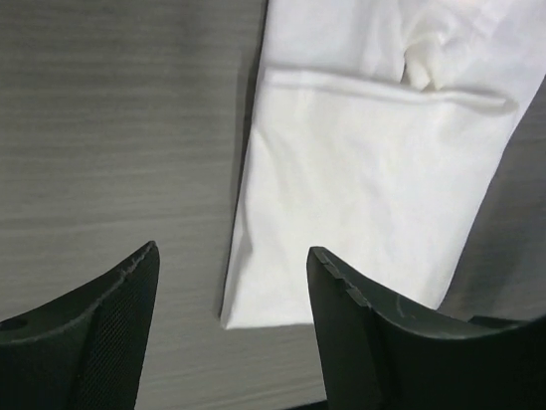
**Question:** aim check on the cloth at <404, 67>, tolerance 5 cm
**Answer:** No

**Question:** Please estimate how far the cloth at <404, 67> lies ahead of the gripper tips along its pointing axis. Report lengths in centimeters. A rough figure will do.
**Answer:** About 17 cm

